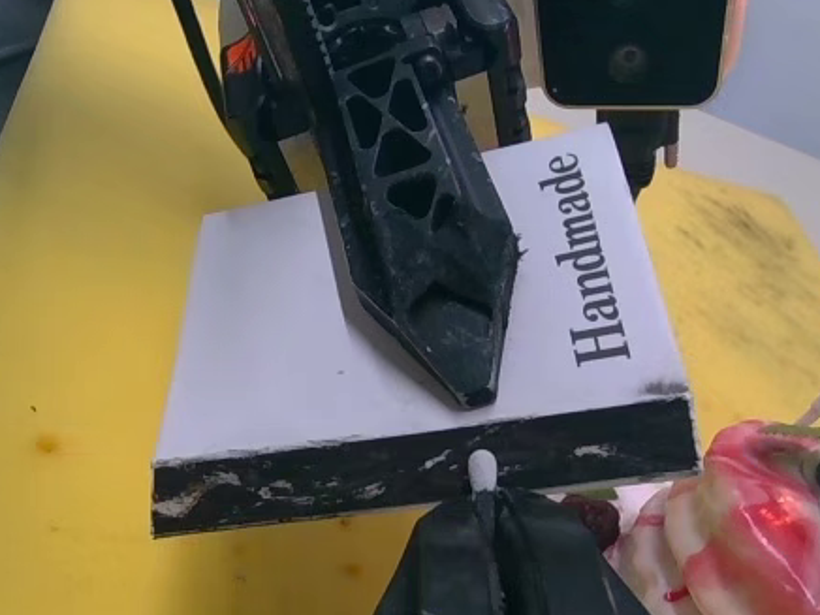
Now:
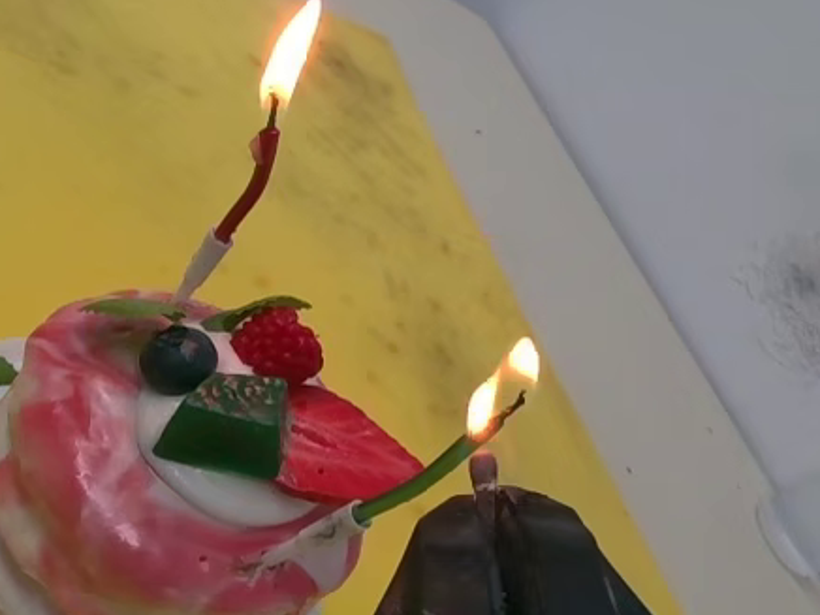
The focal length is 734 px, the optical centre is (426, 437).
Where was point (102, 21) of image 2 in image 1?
hidden
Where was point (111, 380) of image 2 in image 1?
[793, 489]
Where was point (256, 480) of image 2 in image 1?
out of view
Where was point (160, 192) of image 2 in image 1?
hidden
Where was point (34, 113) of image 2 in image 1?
hidden
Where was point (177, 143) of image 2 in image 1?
hidden
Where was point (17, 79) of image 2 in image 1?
hidden
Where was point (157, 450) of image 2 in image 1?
out of view
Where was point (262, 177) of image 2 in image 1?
out of view
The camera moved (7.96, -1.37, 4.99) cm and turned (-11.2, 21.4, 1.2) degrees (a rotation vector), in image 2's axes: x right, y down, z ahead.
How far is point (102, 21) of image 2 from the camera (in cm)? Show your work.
In image 1: hidden, so can't triangulate
Depth ≈ 32.7 cm
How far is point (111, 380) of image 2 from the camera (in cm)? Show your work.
In image 1: (793, 489)
Lens distortion: small
With the camera's turn undone = (793, 489) rotated by (11.2, -21.4, -1.2) degrees = (492, 341)
Disparity in x = 492 - 111 = 381 px
Pixels from centre = 492 - 426 = 66 px
Depth = (focal length · move right - pixels from centre · move ahead) / disparity = (734 · 7.96 - 66 · 4.99) / 381 = (5842.64 - 329.34) / 381 = 5513.3 / 381 = 14.5 cm
